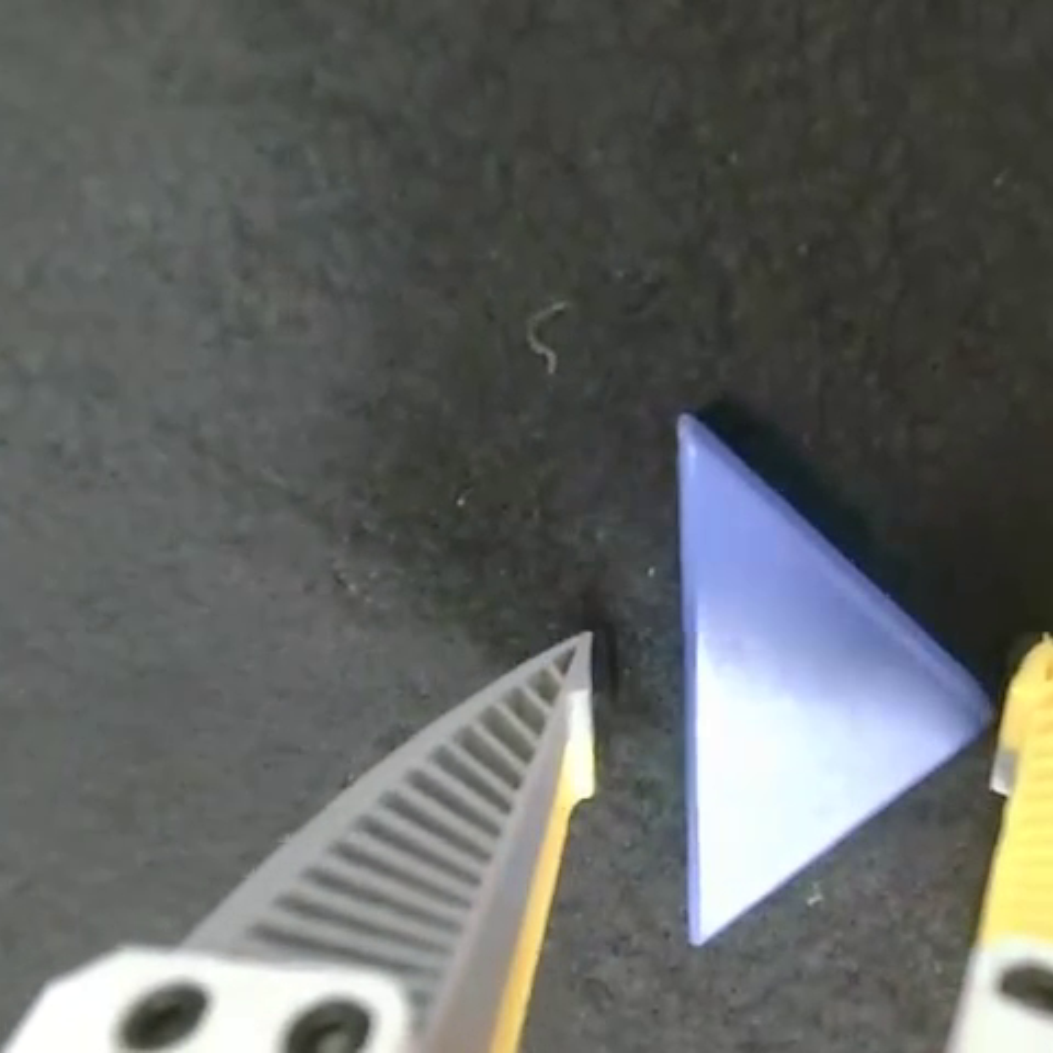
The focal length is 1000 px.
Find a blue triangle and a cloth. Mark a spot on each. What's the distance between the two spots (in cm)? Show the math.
Blue triangle: at (790, 687), depth ≈ 10.5 cm
Cloth: at (306, 264), depth ≈ 8.8 cm
Difference in the image plane ≈ 6.1 cm
Depth difference = 10.5 − 8.8 = 1.7 cm
Distance = √(difference in the image plane² + depth difference²) = √(6.1² + 1.7²) = 6.3 cm
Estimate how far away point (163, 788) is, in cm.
11.1
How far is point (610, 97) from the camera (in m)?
0.083
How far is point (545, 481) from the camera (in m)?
0.095
